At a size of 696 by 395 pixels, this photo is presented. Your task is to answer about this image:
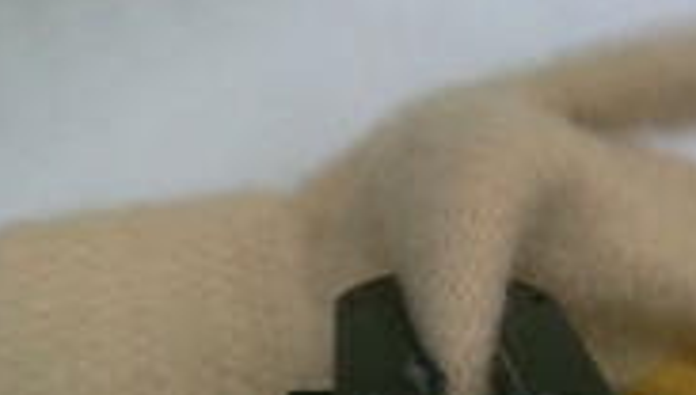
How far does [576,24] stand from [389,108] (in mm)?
52

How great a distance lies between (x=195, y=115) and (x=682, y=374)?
4.10 inches

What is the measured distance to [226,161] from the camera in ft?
0.537

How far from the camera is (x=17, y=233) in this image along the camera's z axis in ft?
0.490

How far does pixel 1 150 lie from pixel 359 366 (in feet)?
0.348

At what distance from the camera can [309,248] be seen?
0.469ft

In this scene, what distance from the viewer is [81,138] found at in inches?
6.49

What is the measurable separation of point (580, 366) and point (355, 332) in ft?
0.082

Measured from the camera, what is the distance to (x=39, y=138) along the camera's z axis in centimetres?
16.4

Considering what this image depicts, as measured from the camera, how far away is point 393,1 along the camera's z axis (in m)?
0.193

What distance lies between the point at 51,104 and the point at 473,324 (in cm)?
11.2

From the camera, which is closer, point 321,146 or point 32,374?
point 32,374

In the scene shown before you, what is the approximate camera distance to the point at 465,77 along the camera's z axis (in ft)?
0.592

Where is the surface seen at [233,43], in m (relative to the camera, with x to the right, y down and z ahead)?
(-0.024, -0.032, 0.182)

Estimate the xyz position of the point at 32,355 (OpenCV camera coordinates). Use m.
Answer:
(-0.046, 0.023, 0.120)

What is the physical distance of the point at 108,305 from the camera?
5.09 inches

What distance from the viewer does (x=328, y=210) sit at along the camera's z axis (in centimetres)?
14.9

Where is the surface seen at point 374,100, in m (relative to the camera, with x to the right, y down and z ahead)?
(0.006, -0.020, 0.175)
